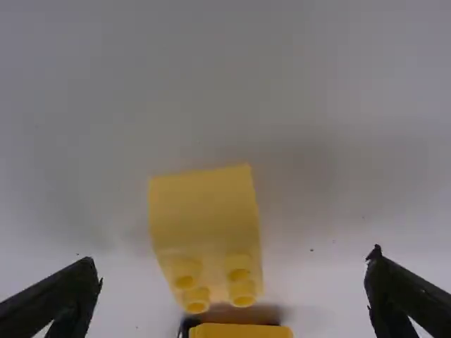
<question>From the wrist cam's point of view, where is the paler yellow block at (x=206, y=228) relative to the gripper's aim, horizontally and vertically, in centimeters? Answer in JSON. Count left and down as positive.</question>
<answer>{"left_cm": 0.8, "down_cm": -2.2}</answer>
